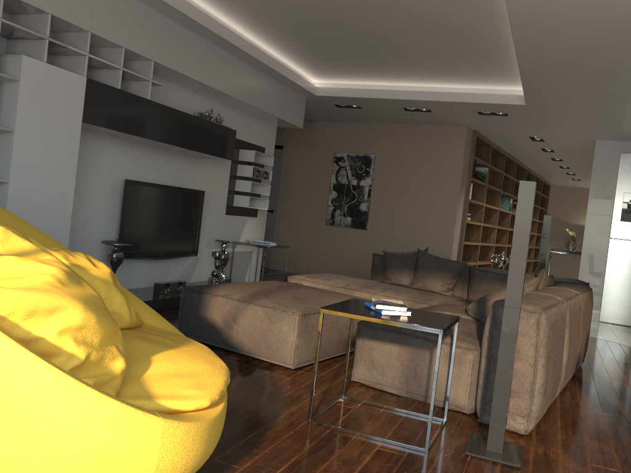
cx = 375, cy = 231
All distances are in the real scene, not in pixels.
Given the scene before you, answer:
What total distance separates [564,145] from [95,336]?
7839 millimetres

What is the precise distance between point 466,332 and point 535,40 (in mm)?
2314

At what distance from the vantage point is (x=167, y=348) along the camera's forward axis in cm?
204

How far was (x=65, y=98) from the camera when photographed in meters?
3.72

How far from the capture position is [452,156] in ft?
25.4

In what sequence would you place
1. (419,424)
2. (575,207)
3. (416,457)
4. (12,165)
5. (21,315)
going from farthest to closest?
1. (575,207)
2. (12,165)
3. (419,424)
4. (416,457)
5. (21,315)

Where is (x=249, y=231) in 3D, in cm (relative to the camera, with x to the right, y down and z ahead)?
(-160, 1, 688)

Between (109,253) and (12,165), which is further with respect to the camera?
(109,253)

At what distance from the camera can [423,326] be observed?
2441 millimetres

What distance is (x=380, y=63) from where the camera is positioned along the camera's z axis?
5.78 m

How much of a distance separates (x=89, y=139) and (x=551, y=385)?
3924mm

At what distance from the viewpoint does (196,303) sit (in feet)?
12.3

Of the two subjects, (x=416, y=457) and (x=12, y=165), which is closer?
(x=416, y=457)

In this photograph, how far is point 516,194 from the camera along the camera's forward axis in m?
11.3

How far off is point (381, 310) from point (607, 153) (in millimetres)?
5996

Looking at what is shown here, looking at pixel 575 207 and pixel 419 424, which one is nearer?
pixel 419 424

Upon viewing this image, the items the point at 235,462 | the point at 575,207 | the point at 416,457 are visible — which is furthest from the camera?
the point at 575,207

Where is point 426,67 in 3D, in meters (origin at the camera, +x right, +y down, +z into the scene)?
(0.55, -1.73, 5.74)

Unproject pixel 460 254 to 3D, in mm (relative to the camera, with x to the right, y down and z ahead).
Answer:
(1239, 335, 7913)

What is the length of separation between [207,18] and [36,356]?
13.5ft

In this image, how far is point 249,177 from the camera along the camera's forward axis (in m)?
6.54

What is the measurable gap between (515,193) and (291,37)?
715 centimetres

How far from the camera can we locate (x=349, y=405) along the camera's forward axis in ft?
9.60
